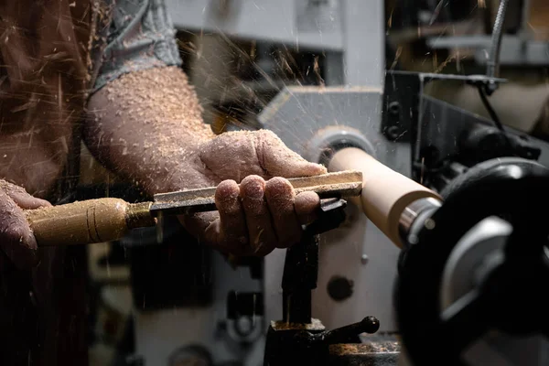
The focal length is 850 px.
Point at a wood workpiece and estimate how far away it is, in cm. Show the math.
Pixel: (381, 189)
Opposite edges: (341, 150), (402, 244)
Span in pixels = sqrt((402 - 341)**2 + (244 - 150)**2) = 112 px
True span ~ 8.9 cm
Distance from the camera = focal length * true span / span in pixels = 850 * 8.9 / 112 = 67.5 cm
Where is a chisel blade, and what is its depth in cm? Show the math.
Pixel: (298, 184)
Opposite edges: (152, 206), (360, 180)
Span in pixels = sqrt((360 - 152)**2 + (206 - 180)**2) = 210 px
True span ~ 17.7 cm
Distance from the camera = focal length * true span / span in pixels = 850 * 17.7 / 210 = 71.6 cm
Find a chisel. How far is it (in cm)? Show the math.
Pixel: (145, 212)
Opposite edges: (30, 226), (360, 179)
Span in pixels = sqrt((360 - 30)**2 + (226 - 179)**2) = 333 px
True span ~ 28.5 cm
Distance from the camera = focal length * true span / span in pixels = 850 * 28.5 / 333 = 72.7 cm
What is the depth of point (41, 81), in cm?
92.0
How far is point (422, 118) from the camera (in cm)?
88.5
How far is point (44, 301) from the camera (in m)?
1.039
